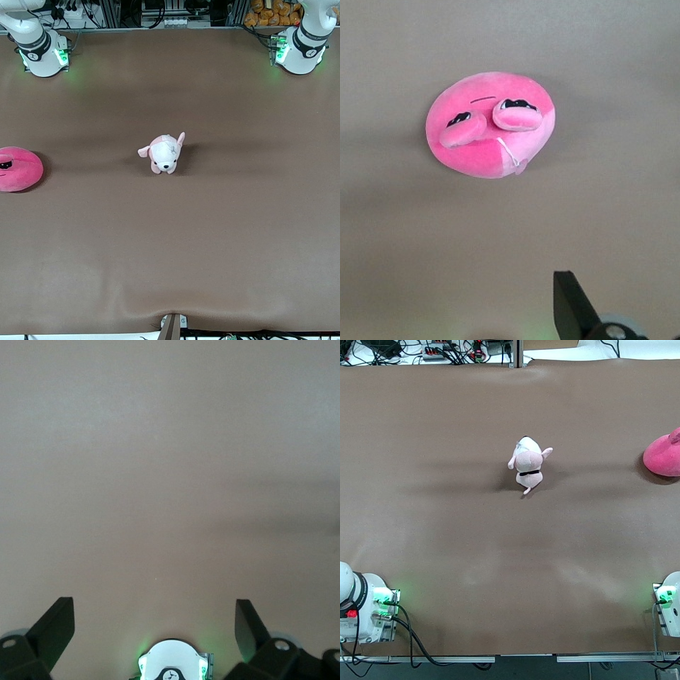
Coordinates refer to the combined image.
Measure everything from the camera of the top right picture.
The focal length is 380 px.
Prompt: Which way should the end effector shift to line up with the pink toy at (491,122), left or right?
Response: The pink toy at (491,122)? right.

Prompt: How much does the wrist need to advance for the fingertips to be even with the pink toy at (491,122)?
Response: 314mm more.

